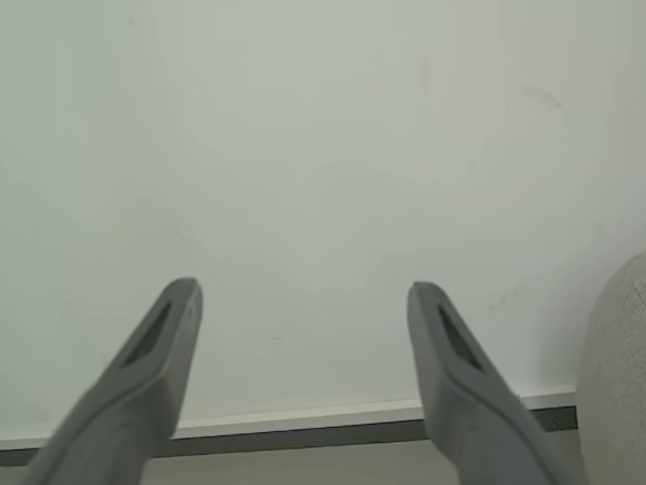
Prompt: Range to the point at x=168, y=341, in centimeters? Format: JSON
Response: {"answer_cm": 9.0}

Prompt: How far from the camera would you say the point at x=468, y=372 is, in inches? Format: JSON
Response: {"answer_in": 3.3}

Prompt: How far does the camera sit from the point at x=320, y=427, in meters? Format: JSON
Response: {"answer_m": 0.755}

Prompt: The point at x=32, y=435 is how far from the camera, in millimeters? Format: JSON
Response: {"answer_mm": 862}

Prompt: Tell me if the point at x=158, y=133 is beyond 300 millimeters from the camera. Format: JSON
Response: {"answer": true}

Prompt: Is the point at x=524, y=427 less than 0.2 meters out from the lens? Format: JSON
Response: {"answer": true}

